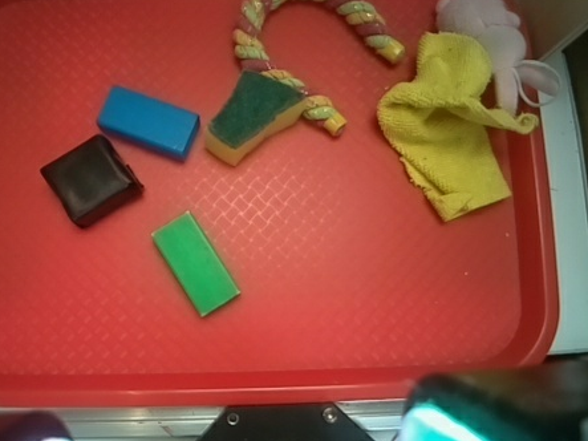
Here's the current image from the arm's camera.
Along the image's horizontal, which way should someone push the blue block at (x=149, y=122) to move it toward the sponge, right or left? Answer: Right
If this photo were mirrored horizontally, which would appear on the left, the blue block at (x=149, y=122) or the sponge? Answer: The sponge
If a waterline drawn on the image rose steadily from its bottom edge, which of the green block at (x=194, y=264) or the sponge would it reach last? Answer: The sponge
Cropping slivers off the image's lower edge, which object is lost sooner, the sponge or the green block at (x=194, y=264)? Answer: The green block
